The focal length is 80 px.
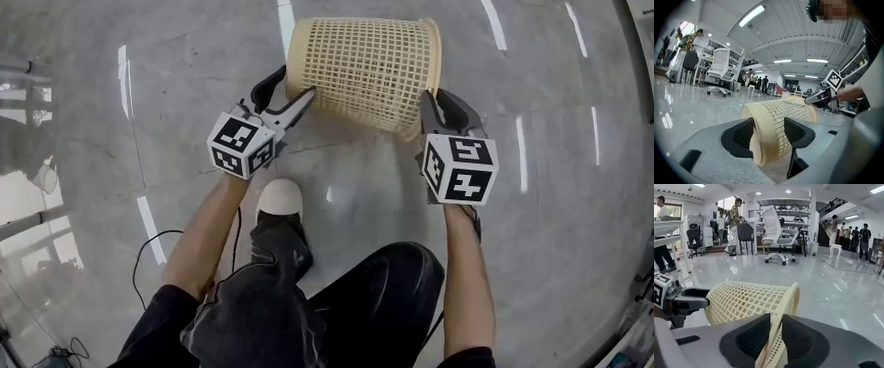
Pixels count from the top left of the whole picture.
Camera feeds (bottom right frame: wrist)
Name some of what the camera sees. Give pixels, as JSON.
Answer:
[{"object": "rim wall", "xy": [768, 346]}]

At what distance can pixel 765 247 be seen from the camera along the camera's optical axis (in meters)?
2.941

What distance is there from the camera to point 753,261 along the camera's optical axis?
1.490 meters

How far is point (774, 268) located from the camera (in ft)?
3.689

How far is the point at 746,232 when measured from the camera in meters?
1.857

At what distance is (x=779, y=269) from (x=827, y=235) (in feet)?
22.768

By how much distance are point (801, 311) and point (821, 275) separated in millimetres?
669

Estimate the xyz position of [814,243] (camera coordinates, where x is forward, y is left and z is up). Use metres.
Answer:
(2.158, -1.372, 1.012)

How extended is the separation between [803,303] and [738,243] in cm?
229.9

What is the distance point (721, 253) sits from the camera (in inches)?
107.44

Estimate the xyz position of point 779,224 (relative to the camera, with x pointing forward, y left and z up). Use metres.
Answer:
(0.996, -0.128, 0.716)

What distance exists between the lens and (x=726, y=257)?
202.1 cm

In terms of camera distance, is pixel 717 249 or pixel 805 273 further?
pixel 717 249

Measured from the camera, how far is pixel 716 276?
915 mm

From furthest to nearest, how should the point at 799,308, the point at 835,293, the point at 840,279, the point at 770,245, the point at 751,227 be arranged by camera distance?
the point at 770,245 > the point at 751,227 > the point at 840,279 > the point at 835,293 > the point at 799,308

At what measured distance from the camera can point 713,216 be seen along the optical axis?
394.5 cm

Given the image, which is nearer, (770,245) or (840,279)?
(840,279)

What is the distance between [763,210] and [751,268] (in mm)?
917
